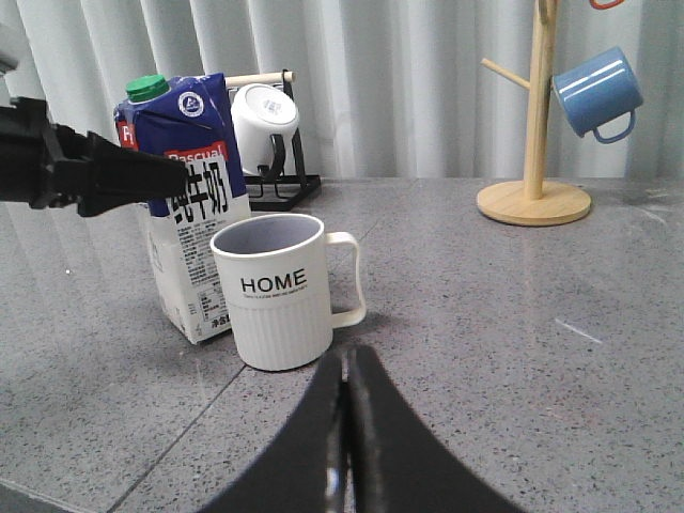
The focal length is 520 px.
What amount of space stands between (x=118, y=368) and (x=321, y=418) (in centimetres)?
38.6

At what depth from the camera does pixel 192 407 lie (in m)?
0.366

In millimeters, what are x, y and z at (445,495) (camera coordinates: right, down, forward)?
(13, 30, 63)

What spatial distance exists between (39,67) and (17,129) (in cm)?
90.0

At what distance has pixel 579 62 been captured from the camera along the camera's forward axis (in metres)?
0.718

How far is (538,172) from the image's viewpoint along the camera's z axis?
2.034 feet

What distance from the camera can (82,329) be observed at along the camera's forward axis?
0.484m

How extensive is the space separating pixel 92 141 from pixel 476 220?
43.3cm

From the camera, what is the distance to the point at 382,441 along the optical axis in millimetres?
77

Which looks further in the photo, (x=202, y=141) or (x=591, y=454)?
(x=202, y=141)

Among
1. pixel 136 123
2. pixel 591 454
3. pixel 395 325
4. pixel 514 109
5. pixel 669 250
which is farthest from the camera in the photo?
pixel 514 109

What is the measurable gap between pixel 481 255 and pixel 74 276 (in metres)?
0.448

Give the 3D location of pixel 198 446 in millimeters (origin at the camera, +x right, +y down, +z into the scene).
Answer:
(-88, 126, 332)

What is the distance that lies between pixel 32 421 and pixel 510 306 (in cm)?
37.2

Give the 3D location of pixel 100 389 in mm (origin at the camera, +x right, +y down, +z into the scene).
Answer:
(-178, 109, 397)

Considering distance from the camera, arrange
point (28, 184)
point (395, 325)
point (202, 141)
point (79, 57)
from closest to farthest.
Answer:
point (28, 184) → point (202, 141) → point (395, 325) → point (79, 57)

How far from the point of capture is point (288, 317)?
0.371 m

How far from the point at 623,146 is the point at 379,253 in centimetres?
40.8

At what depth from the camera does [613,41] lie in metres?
0.680

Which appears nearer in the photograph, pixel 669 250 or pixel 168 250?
pixel 168 250

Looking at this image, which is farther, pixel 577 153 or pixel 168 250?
pixel 577 153

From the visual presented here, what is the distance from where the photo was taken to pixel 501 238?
569mm

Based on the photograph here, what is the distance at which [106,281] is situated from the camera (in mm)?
576
